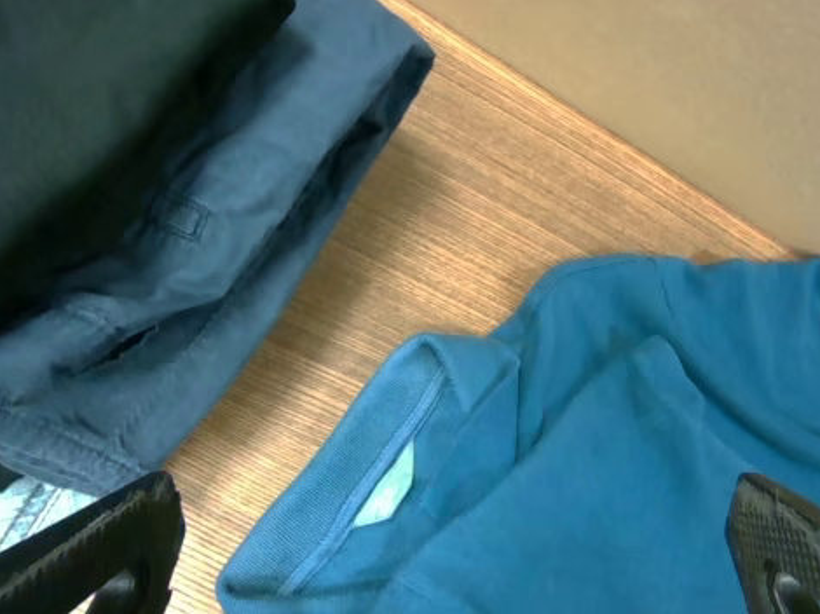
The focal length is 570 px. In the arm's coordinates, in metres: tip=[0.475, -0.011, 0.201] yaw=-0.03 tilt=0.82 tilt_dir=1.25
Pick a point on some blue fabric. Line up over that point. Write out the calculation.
Blue fabric: at (77, 396)
Where the gripper would land: (334, 491)
Offset right in the picture ≈ -0.101 m
Offset up in the picture ≈ 0.031 m
Picture right, in the arm's axes = (cos(yaw), sin(yaw)) = (cos(-0.03), sin(-0.03)) = (1.000, -0.030)
Picture up, in the arm's axes = (-sin(yaw), cos(yaw)) = (0.030, 1.000)
Move = offset right × picture right + offset up × picture up = -0.101 × (1.000, -0.030) + 0.031 × (0.030, 1.000) = (-0.100, 0.034) m
Goal = tip + move = (0.475, -0.011) + (-0.100, 0.034) = (0.375, 0.023) m
Distance to move = √((-0.100)² + 0.034²) = 0.106 m
Already lined up (within 0.02 m)? 0.106 ≥ 0.02, so no
